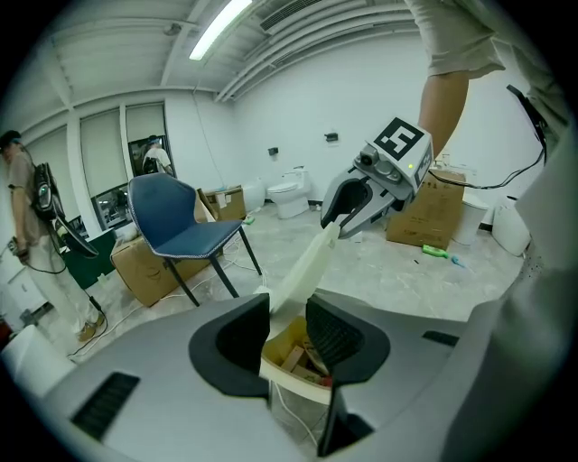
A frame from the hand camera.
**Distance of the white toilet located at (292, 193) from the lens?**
The white toilet located at (292, 193) appears at a camera distance of 1.9 m.

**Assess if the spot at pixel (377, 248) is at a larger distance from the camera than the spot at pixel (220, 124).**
No.

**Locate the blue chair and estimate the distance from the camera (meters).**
(175, 221), 0.7 m

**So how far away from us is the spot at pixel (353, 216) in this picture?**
Seen from the camera, the spot at pixel (353, 216) lies at a depth of 0.2 m.

